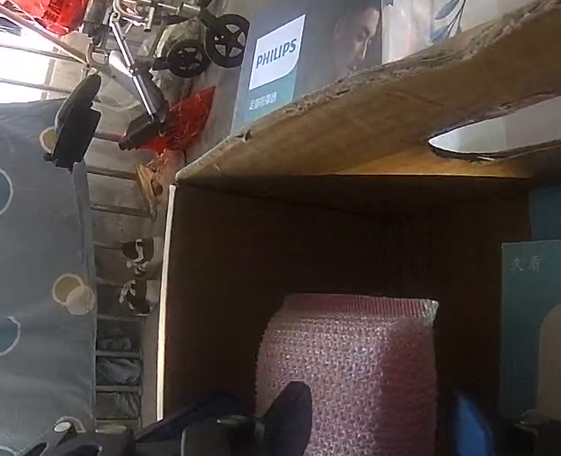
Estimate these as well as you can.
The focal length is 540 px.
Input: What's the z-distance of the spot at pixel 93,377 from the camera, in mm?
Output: The spot at pixel 93,377 sits about 2195 millimeters away.
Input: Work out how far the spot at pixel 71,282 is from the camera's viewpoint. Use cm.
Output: Its depth is about 217.8 centimeters.
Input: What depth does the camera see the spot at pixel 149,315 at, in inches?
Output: That's 90.5 inches.
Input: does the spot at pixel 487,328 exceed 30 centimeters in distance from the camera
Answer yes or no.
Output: No
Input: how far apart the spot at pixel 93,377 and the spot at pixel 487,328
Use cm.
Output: It comes to 222.4 centimeters.
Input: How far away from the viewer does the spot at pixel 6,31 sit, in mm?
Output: I'd estimate 2083 millimeters.
